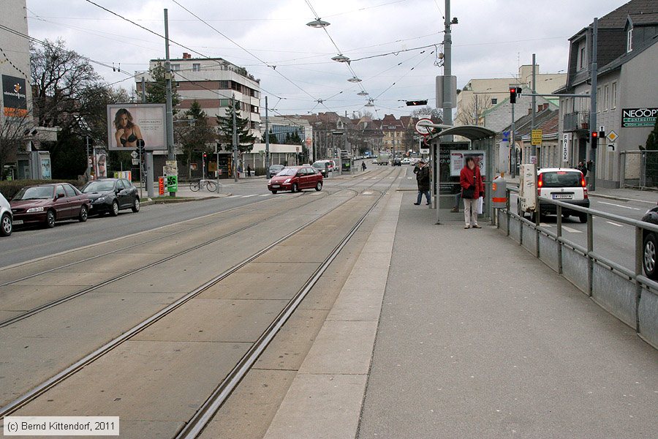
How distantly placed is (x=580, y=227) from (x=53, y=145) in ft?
179

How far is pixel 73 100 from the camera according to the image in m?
55.2

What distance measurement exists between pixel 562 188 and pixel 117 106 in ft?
106

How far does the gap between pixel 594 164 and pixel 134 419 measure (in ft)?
127

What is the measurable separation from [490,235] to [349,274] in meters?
6.24

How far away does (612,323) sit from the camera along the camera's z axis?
24.3 ft

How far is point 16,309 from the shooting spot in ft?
29.1

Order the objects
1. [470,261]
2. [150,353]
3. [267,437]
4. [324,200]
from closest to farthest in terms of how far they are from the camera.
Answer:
[267,437]
[150,353]
[470,261]
[324,200]

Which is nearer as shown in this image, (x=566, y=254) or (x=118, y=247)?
(x=566, y=254)

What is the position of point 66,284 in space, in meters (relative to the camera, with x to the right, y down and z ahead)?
(-4.23, 1.04, 10.65)

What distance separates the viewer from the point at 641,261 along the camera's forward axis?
22.9ft

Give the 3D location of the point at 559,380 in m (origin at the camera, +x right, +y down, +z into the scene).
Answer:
(1.95, 1.36, 5.58)

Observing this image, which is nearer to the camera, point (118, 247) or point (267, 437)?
point (267, 437)

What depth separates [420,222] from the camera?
1970 centimetres

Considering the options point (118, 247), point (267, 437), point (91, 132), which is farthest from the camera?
point (91, 132)

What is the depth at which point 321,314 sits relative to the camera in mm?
8328

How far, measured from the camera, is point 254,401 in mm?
5324

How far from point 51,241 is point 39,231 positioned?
456cm

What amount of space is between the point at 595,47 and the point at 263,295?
1344 inches

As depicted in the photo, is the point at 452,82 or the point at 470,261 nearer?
the point at 470,261

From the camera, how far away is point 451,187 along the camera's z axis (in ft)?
70.4

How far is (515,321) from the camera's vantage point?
7.62 m

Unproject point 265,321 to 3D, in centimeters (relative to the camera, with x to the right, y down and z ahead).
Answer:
(-77, 123, 795)
